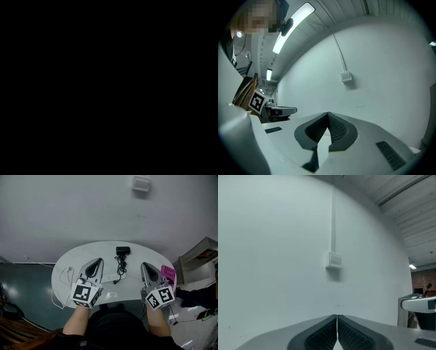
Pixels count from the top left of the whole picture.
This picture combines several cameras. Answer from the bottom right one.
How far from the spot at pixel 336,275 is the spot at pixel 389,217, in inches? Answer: Somewhere around 70 inches.
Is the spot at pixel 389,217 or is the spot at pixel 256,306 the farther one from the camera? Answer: The spot at pixel 389,217 is farther.
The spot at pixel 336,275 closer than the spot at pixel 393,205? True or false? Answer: True
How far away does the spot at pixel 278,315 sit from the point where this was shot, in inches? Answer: Its depth is about 13 inches.
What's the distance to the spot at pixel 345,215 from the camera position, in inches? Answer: Looks like 28 inches.
